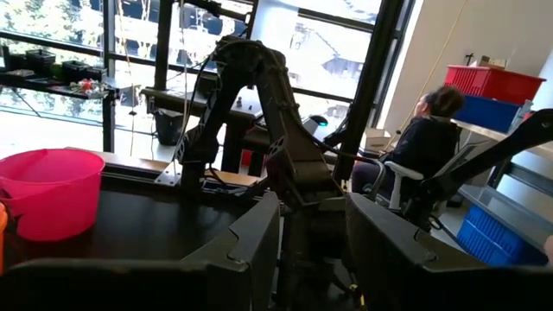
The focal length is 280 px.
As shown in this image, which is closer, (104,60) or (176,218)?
(176,218)

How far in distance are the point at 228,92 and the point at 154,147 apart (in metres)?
2.74

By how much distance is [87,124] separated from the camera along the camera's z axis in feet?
10.15

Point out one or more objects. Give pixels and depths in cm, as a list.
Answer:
- table [130, 226]: 53.0 cm

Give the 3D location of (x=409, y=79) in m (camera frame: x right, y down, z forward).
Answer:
(1.368, -0.827, 2.934)

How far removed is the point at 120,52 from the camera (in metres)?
2.94

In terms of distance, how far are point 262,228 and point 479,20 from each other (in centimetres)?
356.2

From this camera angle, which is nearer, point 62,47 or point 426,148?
point 426,148

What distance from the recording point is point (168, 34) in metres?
1.04

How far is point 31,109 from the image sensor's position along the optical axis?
293.1 centimetres

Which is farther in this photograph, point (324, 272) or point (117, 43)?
point (117, 43)

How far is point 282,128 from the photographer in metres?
0.36

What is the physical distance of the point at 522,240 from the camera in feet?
6.17

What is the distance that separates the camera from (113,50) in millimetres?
2930

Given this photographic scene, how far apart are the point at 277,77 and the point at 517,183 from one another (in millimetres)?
2828

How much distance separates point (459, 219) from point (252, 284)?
10.408 ft

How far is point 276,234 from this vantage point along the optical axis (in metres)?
0.09

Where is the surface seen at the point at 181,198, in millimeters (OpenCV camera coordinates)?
(-231, 94, 659)
